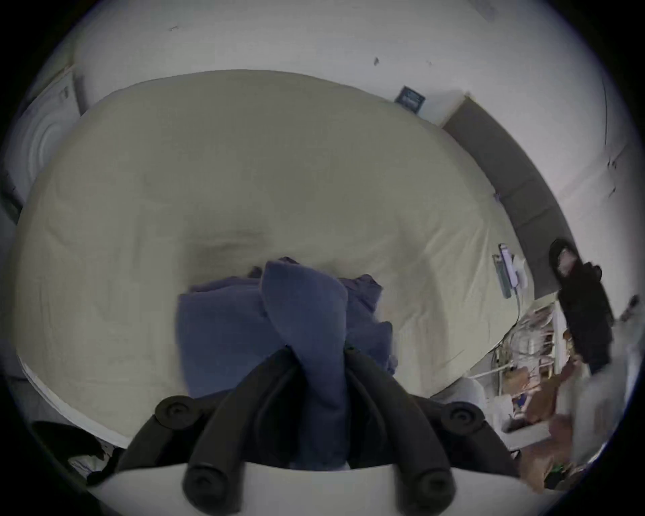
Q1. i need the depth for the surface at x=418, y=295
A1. 28 cm

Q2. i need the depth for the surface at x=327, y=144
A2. 34 cm

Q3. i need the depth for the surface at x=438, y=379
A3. 23 cm

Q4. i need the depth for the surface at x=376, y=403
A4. 5 cm

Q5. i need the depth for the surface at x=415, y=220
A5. 34 cm

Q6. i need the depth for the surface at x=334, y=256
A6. 25 cm

